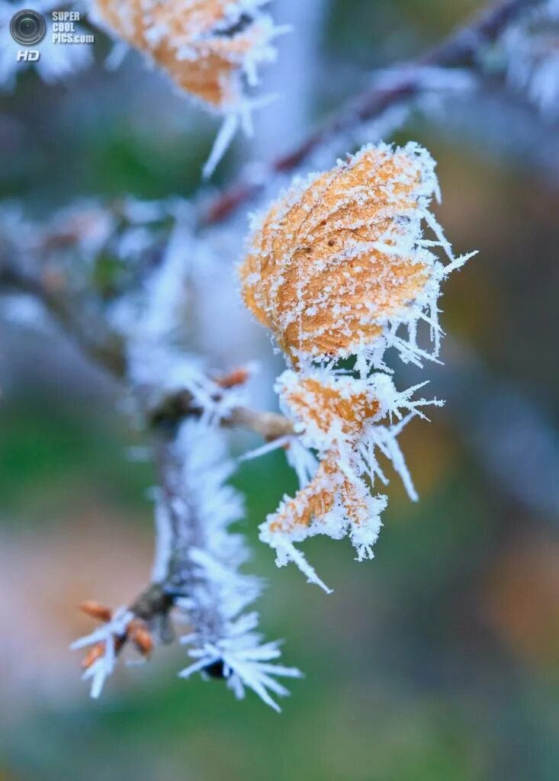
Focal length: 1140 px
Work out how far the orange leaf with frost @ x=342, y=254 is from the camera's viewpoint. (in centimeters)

18.8 cm

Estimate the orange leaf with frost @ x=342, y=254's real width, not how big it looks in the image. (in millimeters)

29 mm

